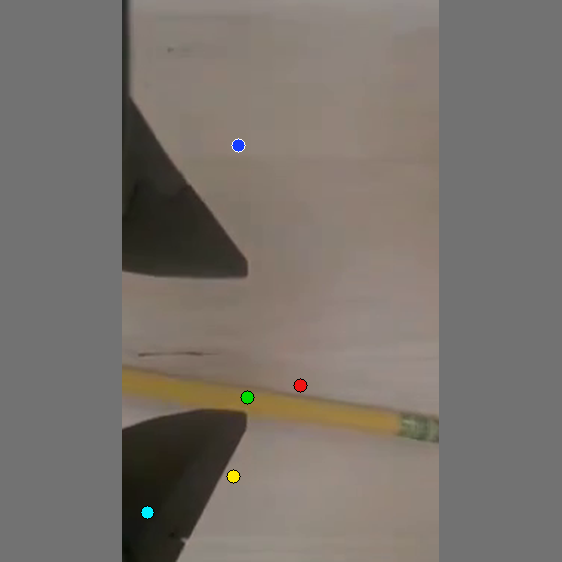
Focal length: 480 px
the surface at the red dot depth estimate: 6.1 inches
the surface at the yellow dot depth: 6.1 inches
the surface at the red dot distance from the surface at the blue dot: 3.2 inches
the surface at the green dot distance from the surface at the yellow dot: 1.1 inches
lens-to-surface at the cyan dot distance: 2.5 inches
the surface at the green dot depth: 6.0 inches
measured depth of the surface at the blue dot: 6.2 inches
